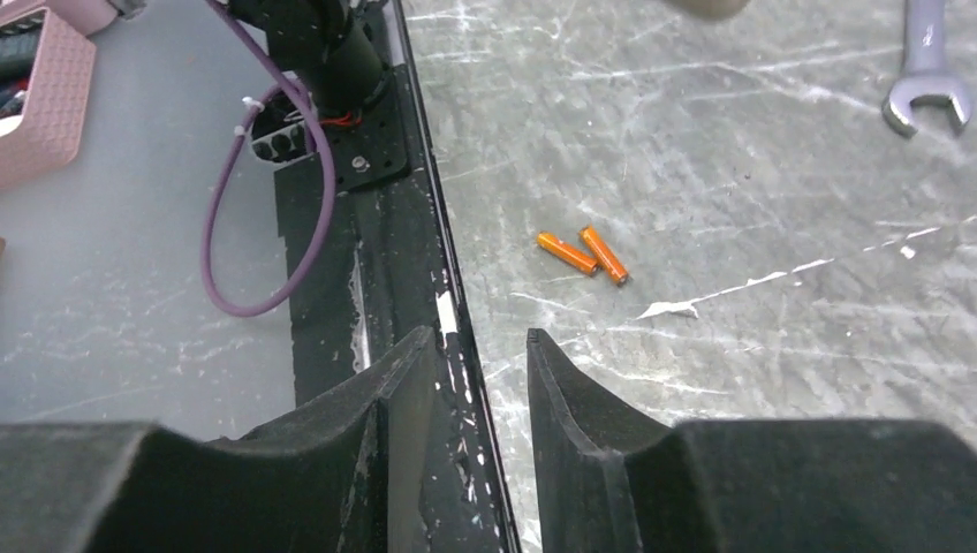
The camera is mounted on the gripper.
**Question:** Relative to the hand, does the small orange battery located at (584, 264) fall on the left or right?
**Answer:** Right, judging by the image.

**Question:** How much further along its pointing direction must the tool tip go to reach the level of the small orange battery located at (584, 264)?
**Answer:** About 0.127 metres.

**Question:** Tell me the sideways distance I'd have to cover to line up with the silver wrench.
**Answer:** Probably 0.272 metres right.

**Question:** Is the silver wrench beyond where the jaws end up after a 0.1 metres advance along their pointing direction?
**Answer:** yep

